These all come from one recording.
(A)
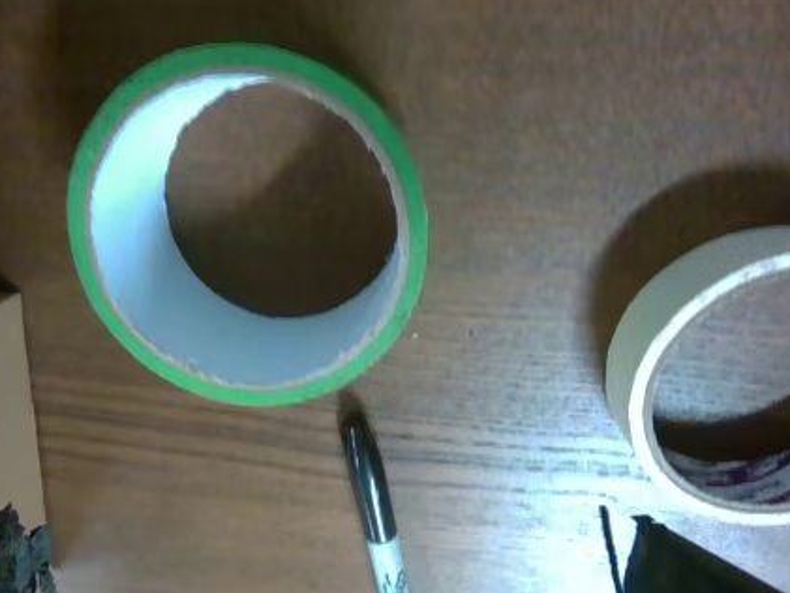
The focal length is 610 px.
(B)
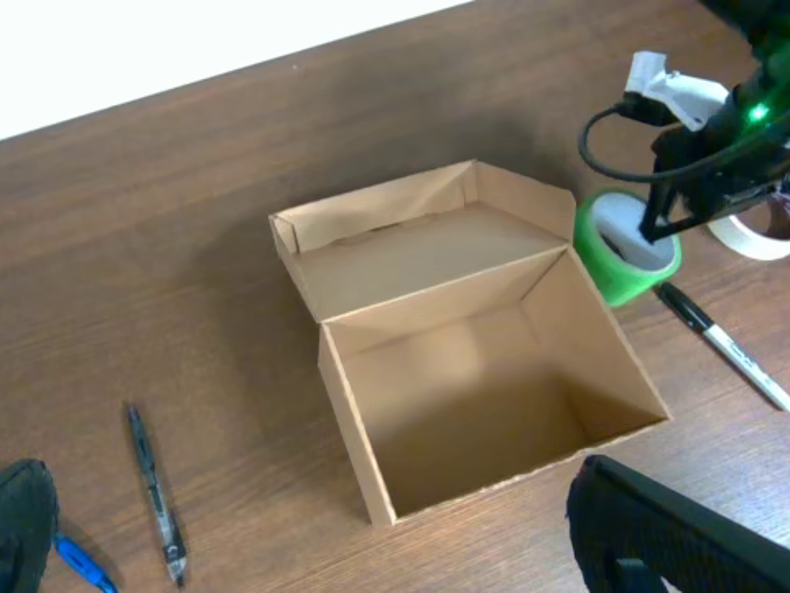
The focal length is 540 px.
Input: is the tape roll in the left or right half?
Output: right
